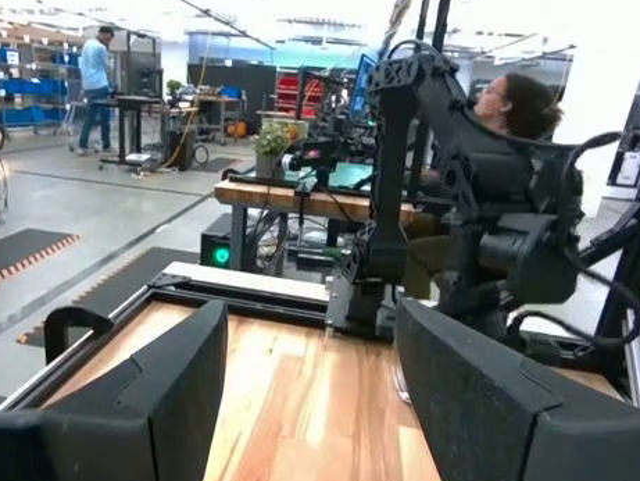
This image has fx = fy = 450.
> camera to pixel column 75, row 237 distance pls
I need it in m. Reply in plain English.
Approximately 3.24 m.
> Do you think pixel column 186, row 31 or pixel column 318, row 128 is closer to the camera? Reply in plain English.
Pixel column 318, row 128 is the nearer one.
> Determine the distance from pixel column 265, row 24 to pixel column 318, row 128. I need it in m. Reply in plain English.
My estimate is 3.98 m.
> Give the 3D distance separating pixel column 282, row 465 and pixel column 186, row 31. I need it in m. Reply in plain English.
The distance is about 5.69 m.
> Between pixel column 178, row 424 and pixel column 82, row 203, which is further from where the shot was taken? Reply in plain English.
That's pixel column 82, row 203.
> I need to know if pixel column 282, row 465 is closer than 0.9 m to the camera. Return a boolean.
true
